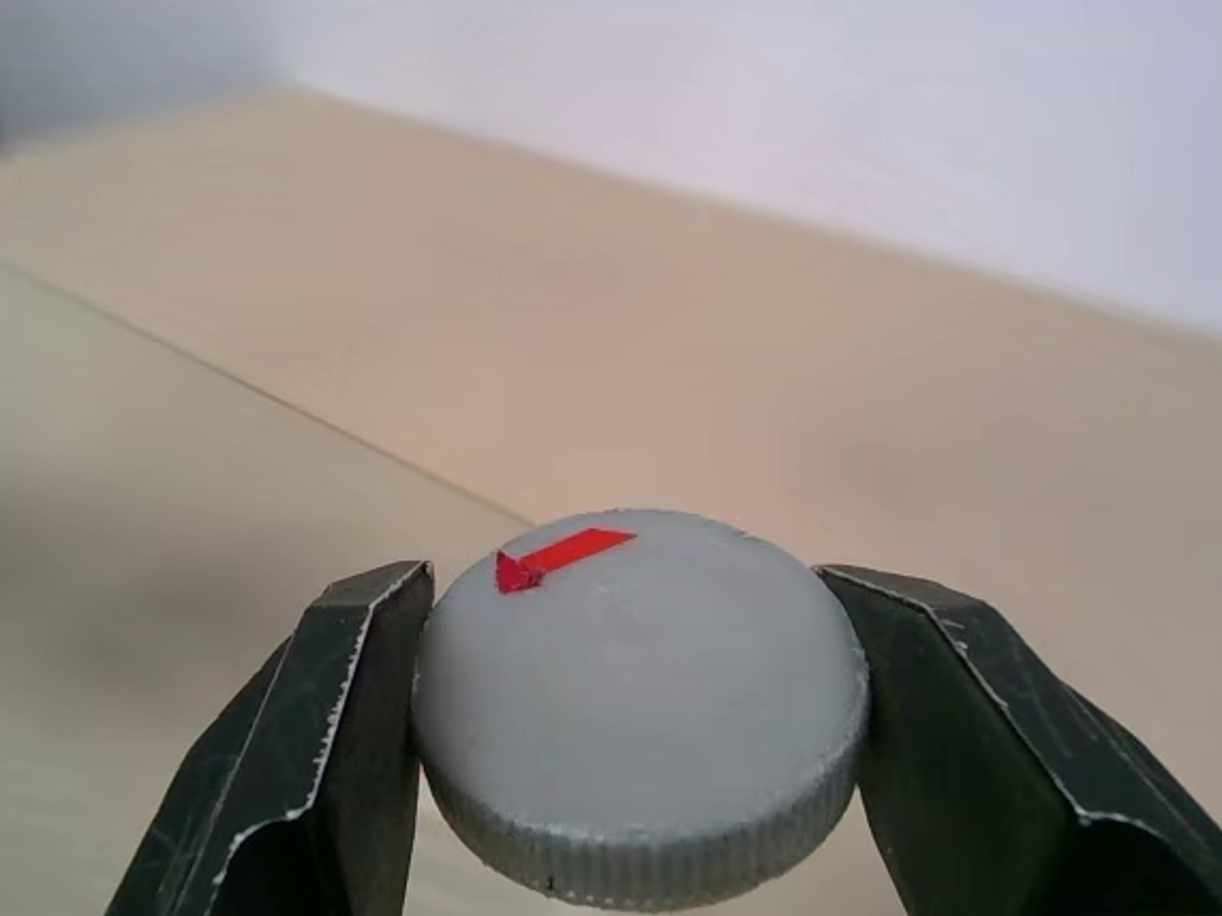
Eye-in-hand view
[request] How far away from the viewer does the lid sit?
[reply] Maybe 3.2 in.
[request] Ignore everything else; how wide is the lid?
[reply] That'd be about 1.8 in.
